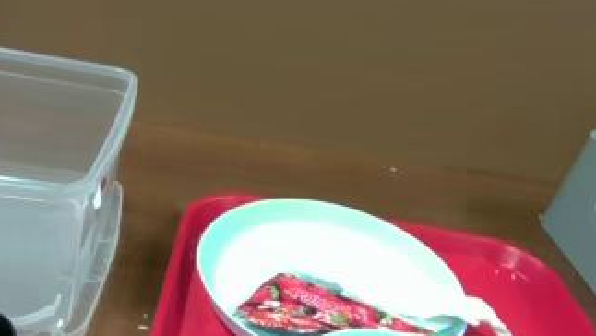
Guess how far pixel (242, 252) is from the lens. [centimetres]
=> 42.2 cm
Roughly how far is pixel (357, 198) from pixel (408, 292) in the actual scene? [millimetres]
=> 152 mm
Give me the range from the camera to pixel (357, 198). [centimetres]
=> 55.8 cm
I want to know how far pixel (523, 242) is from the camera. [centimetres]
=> 54.7 cm
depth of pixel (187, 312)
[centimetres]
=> 36.4 cm
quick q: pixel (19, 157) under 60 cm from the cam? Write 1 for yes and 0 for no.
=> 1
